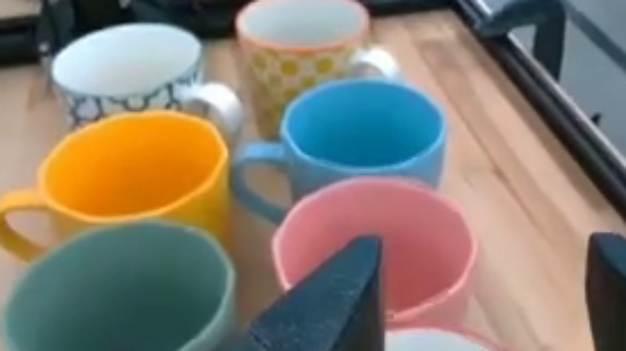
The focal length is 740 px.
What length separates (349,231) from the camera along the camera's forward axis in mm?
371

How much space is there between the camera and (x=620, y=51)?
2435mm

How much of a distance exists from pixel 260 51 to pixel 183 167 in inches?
3.49

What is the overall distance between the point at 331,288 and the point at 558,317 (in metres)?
0.40

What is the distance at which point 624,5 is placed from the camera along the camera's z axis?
2701 mm

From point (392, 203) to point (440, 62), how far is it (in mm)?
385

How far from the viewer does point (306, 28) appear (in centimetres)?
49.4

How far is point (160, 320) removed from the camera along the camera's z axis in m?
0.37

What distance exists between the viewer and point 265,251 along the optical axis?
0.46 m

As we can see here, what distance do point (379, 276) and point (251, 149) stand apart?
31.8 cm

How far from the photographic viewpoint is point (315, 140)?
1.460 feet

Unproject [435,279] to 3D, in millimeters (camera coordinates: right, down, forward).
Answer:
(59, 49, 352)

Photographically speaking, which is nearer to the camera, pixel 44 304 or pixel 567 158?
pixel 44 304

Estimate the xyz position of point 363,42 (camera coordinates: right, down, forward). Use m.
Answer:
(0.033, -0.085, 0.469)

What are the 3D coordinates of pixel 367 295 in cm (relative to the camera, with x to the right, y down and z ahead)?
(0.7, 1.4, 8.8)

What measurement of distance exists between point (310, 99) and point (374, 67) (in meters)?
0.05

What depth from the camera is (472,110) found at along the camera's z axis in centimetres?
64.6

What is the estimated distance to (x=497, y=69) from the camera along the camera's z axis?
0.70 metres

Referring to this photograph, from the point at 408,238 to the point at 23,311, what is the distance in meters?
0.17
